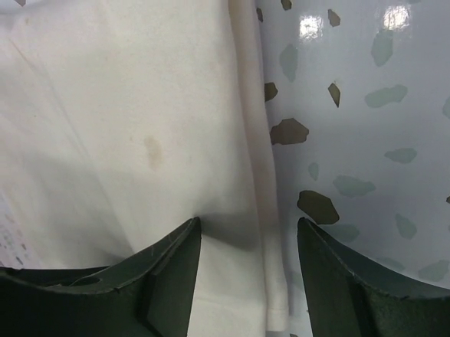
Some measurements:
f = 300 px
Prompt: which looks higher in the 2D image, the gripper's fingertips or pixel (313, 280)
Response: The gripper's fingertips are higher in the 2D image.

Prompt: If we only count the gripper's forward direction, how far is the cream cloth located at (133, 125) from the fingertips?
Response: That'd be 0.041 m.

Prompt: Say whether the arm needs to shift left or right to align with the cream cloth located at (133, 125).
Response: For the cream cloth located at (133, 125), it's left.

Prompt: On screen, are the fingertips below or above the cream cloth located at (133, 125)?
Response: The fingertips appear below the cream cloth located at (133, 125) in the 2D image.

